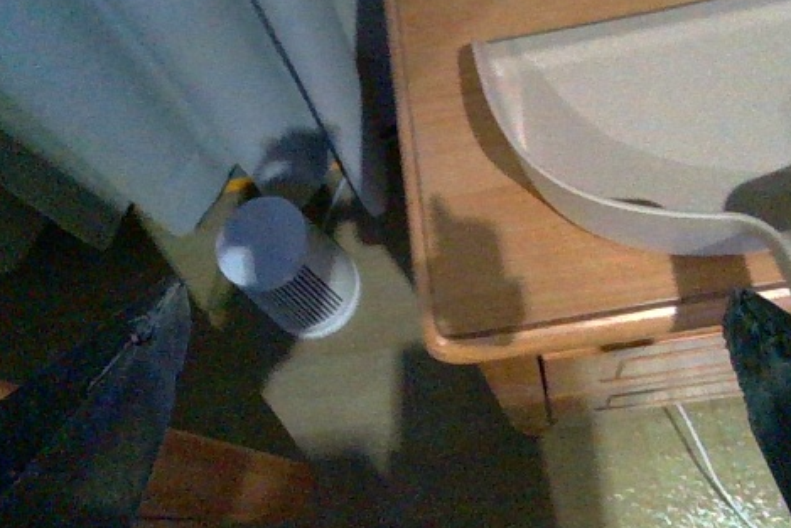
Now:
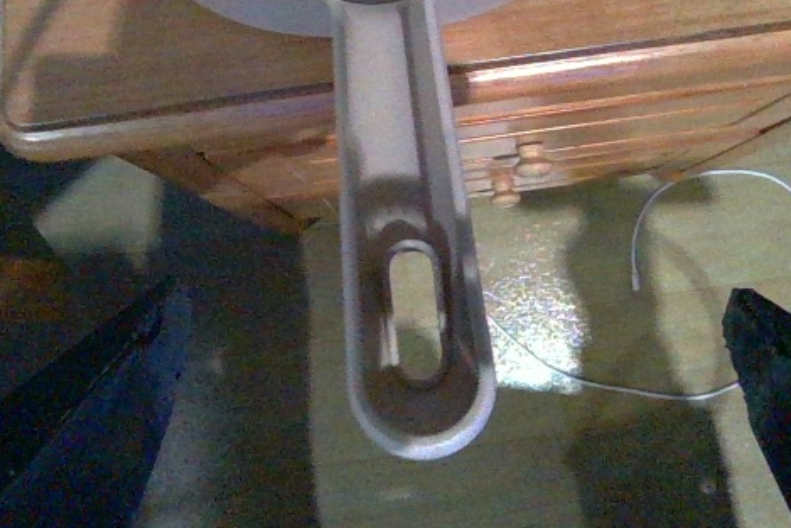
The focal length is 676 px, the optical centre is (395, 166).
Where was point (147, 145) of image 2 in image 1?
[548, 347]
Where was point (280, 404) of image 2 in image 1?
out of view
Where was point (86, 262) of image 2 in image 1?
[334, 463]
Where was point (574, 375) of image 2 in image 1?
out of view
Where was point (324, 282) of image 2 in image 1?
[570, 487]
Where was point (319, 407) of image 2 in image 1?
out of view
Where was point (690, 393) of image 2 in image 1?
out of view
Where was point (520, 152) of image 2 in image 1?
out of view
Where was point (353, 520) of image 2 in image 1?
out of view
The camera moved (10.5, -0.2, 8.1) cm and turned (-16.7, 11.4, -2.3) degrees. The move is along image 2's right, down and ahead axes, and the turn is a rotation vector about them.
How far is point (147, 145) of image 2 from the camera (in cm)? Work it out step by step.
In image 1: (548, 347)
Lens distortion: small
Corrected for the turn = (548, 347) rotated by (16.7, -11.4, 2.3) degrees = (404, 146)
Parallax in x = 404 - 147 = 257 px
Pixels from centre = 404 - 395 = 9 px
Depth = (focal length * move right - pixels from centre * move ahead) / parallax = (676 * 10.5 - 9 * 8.1) / 257 = (7098 - 72.9) / 257 = 7025.1 / 257 = 27.3 cm
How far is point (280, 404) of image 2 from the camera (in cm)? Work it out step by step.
In image 1: out of view, so can't triangulate
Depth ≈ 72.6 cm
